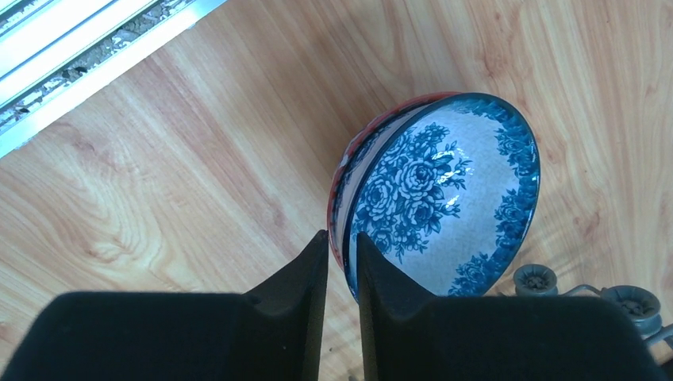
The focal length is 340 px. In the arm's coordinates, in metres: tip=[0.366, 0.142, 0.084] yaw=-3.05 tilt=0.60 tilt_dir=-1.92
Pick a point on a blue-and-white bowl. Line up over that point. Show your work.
Blue-and-white bowl: pixel (440, 200)
Where the gripper would land: (340, 236)
Gap right in the picture ≈ 0.063 m
Gap up in the picture ≈ 0.002 m
Picture right, in the arm's axes = (cos(yaw), sin(yaw)) = (cos(-3.05), sin(-3.05)) = (-0.996, -0.091)
Picture up, in the arm's axes = (-sin(yaw), cos(yaw)) = (0.091, -0.996)
Move = gap right × picture right + gap up × picture up = 0.063 × (-0.996, -0.091) + 0.002 × (0.091, -0.996) = (-0.063, -0.008) m
New position = tip + move = (0.366, 0.142) + (-0.063, -0.008) = (0.303, 0.134) m
Length of the move = √((-0.063)² + (-0.008)²) = 0.064 m
Already lined up (within 0.02 m)? 0.064 ≥ 0.02, so no
